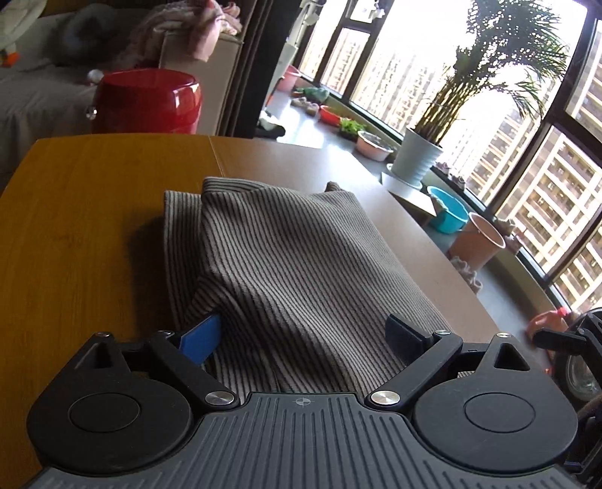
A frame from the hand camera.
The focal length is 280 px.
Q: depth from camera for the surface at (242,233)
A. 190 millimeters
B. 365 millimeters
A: A
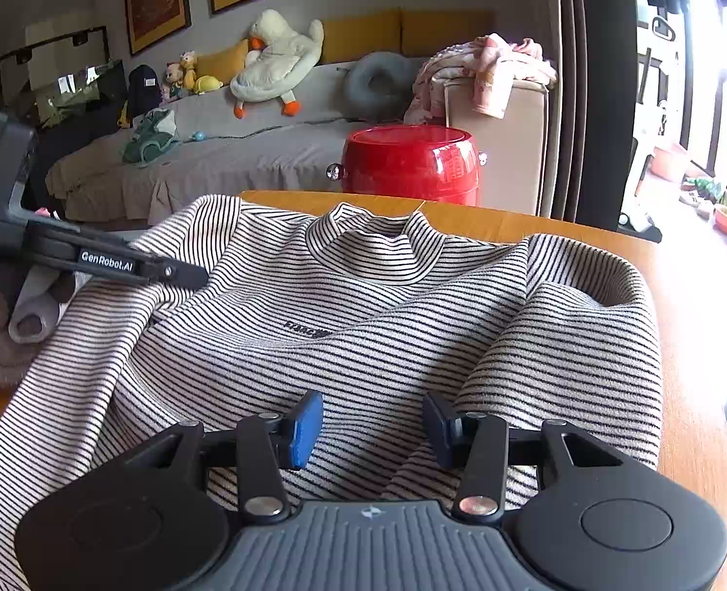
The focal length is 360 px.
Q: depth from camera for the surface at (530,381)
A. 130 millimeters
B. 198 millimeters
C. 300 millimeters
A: A
